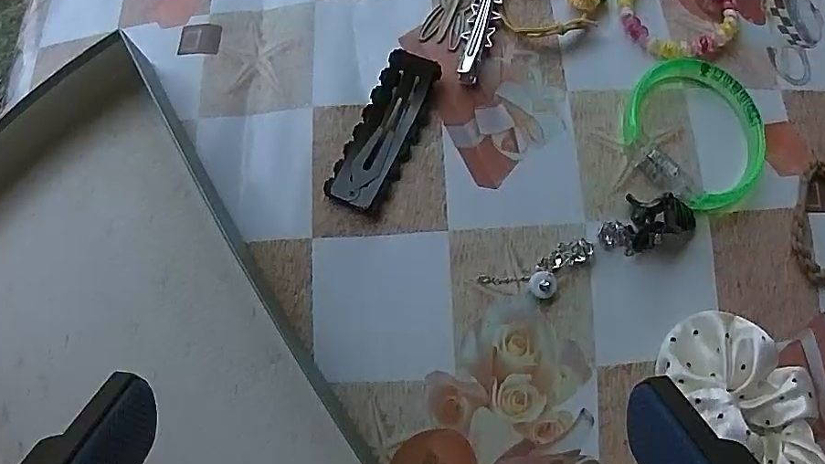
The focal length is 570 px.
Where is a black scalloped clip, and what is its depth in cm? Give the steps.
Location: (384, 133)
Edges: (348, 205), (423, 58)
Span in the image = √((423 - 348)² + (205 - 58)²) = 165 px
True span ≈ 8.1 cm
Distance = focal length · true span / span in the image = 570 · 8.1 / 165 = 28.0 cm
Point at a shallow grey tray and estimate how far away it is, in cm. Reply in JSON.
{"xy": [79, 248], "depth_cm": 26.9}
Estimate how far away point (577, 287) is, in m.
0.245
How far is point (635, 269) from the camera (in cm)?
24.3
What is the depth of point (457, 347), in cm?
24.5
